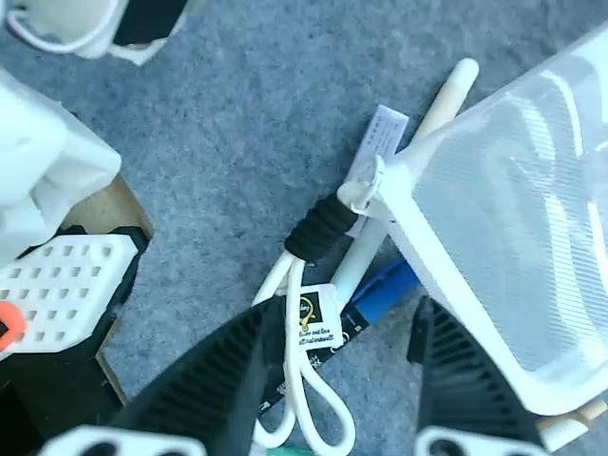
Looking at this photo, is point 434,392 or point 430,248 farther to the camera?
point 430,248

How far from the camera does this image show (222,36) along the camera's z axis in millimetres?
211

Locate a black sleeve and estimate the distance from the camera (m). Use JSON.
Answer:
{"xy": [321, 231], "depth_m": 0.176}

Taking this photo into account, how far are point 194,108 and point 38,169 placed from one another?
0.290ft

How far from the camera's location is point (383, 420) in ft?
0.66

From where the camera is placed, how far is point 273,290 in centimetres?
18.4

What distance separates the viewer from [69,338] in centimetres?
19.1

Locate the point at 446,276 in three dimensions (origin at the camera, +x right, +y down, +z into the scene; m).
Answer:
(0.051, 0.019, 0.166)

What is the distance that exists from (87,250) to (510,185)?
0.591 feet

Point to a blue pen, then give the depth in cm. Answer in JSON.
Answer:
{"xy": [384, 286], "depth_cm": 19.5}

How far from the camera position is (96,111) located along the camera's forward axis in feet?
0.69

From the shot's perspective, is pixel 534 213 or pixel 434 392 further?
pixel 534 213

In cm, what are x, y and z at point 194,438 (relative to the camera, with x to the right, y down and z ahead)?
(-2.2, 3.8, 7.8)

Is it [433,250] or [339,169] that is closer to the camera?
[433,250]

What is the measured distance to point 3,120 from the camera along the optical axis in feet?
0.39

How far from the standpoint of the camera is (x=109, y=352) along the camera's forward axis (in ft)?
0.67

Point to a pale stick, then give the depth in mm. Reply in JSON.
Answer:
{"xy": [447, 95], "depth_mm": 201}

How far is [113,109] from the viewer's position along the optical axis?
0.21 meters

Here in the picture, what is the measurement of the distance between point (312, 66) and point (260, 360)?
0.15 m

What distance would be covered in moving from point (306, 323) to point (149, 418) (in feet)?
0.38
